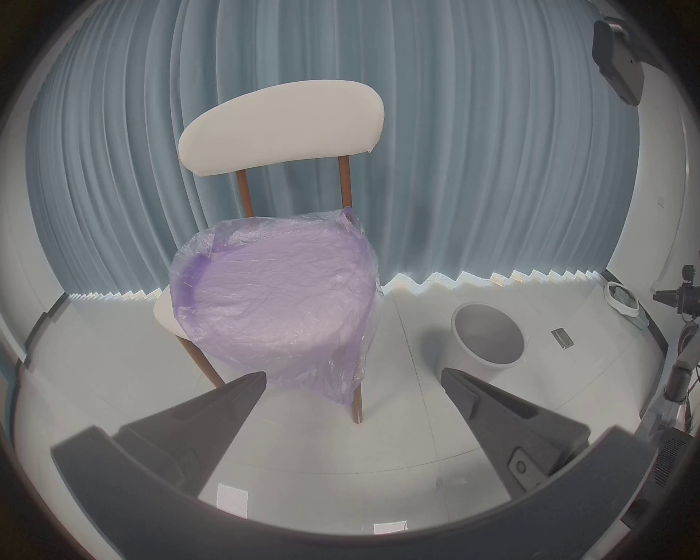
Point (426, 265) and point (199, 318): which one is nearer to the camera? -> Looking at point (426, 265) and point (199, 318), what sits nearer the lens is point (199, 318).
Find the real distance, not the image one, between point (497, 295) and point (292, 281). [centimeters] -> Measured point to point, point (497, 295) and point (292, 281) are 104.7 cm apart.
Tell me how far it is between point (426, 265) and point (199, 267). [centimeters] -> Point (426, 265) and point (199, 267) sit about 81.6 cm from each other.
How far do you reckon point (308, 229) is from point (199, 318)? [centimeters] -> A straight line from point (308, 229) to point (199, 318) would be 26.6 cm long.
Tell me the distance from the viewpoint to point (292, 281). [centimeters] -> Looking through the camera, point (292, 281) is about 26.3 cm away.
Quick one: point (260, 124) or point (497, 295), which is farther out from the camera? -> Of point (497, 295) and point (260, 124), the one with the larger depth is point (497, 295).
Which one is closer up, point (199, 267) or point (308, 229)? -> In the comparison between point (199, 267) and point (308, 229), the closer to the camera is point (199, 267).
